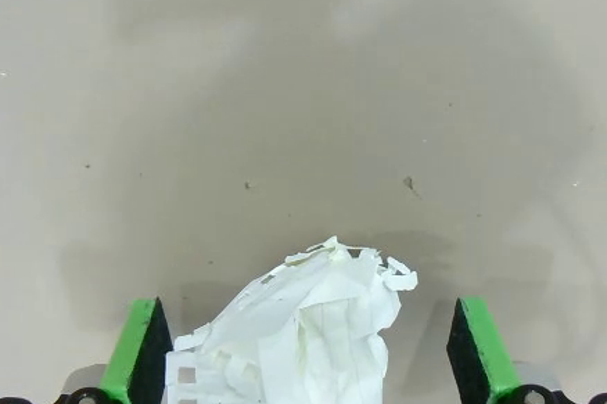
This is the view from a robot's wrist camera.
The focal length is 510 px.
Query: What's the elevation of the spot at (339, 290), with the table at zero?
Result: Around 0.022m
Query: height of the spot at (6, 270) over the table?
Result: Around 0.000m
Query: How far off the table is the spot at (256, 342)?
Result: Around 0.030m
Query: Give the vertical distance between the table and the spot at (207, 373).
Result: Around 0.031m
